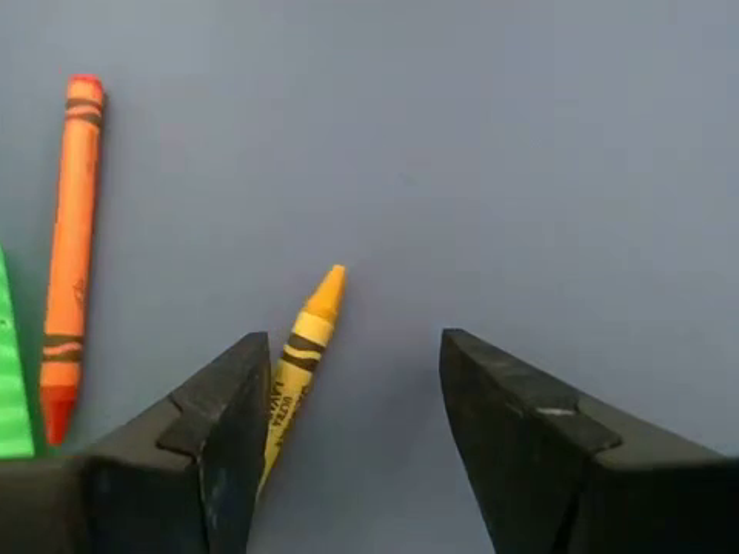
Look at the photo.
In terms of the image's left and right, which way does the yellow crayon at (307,347) go to reach the orange crayon at (68,245)?
A) left
B) right
A) left
Compared with the yellow crayon at (307,347), is the orange crayon at (68,245) down or up in the picture?
A) down
B) up
B) up
Quick check: if the gripper pushes 1.2 centimeters straight ahead, do the fingertips stop short of the orange crayon at (68,245)?
A) No
B) Yes
B) Yes
